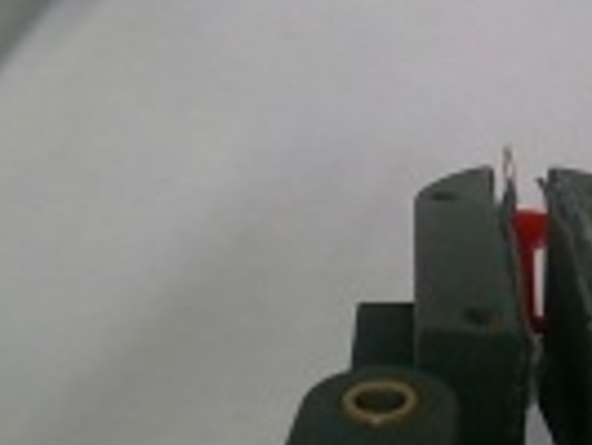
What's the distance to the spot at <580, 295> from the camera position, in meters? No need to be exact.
About 0.08 m.
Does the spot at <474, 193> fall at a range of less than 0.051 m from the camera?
no
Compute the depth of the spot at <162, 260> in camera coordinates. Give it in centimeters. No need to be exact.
Roughly 13 cm from the viewpoint.
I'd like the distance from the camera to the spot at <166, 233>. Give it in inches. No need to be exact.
About 5 in.
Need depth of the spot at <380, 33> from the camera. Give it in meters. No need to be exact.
0.14 m from the camera.
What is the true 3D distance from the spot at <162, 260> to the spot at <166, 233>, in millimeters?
It's about 4 mm.
